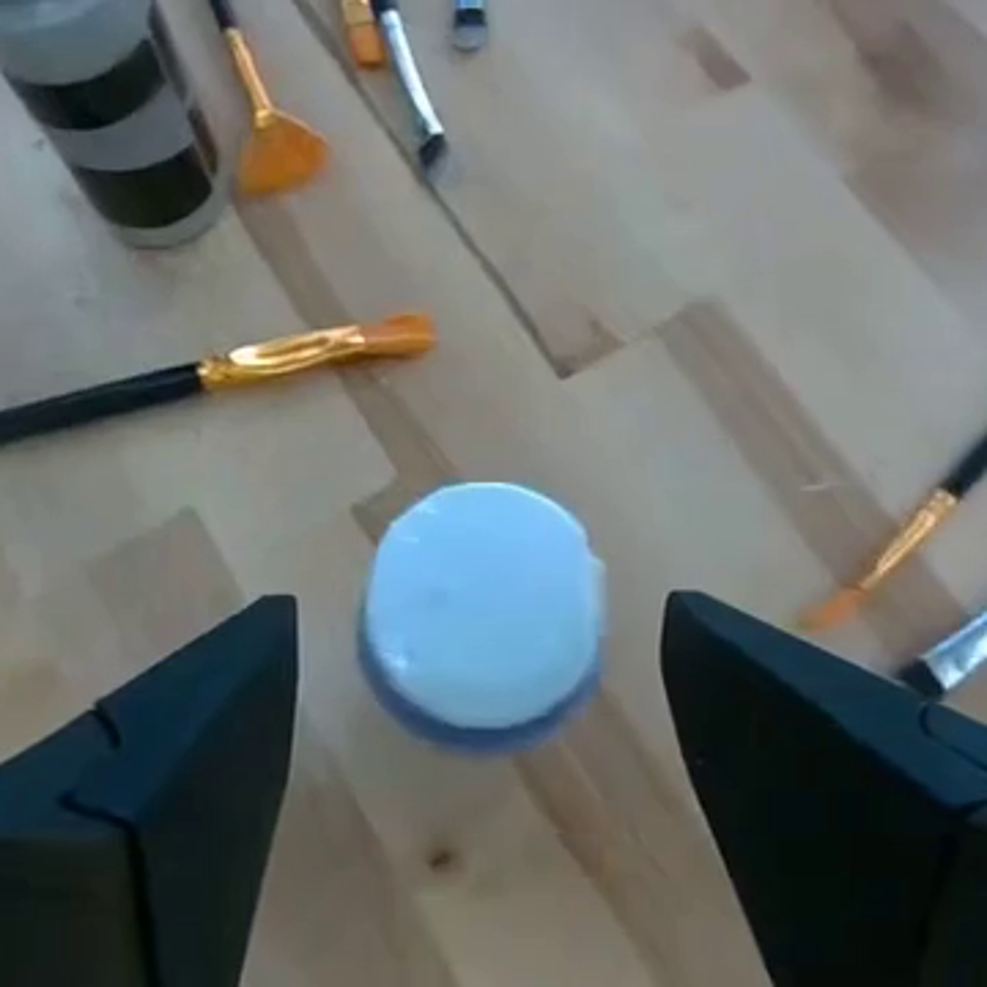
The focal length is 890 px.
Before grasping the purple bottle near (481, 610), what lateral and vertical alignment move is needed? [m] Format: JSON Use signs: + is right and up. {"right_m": -0.004, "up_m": 0.010}
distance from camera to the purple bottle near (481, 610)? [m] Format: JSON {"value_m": 0.095}
